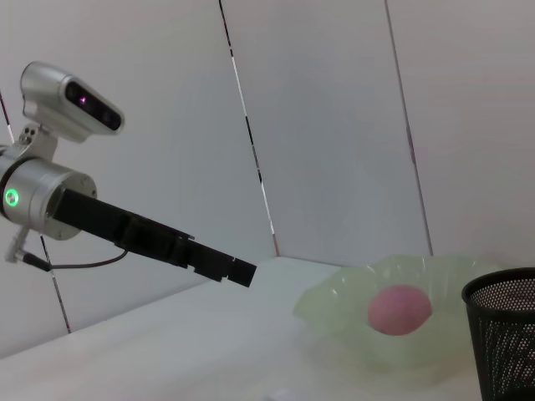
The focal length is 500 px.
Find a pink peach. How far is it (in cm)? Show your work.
Pixel: (400, 309)
Edges: (369, 310), (431, 310)
Size in the image = 431 − 369 = 62 px
Real size ≈ 6.4 cm
Depth = focal length × real size ÷ size in the image = 500 × 6.4 ÷ 62 = 51.6 cm
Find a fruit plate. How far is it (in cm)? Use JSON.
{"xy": [343, 313], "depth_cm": 57.2}
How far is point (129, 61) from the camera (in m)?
0.858
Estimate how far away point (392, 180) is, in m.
0.687
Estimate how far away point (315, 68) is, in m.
0.762
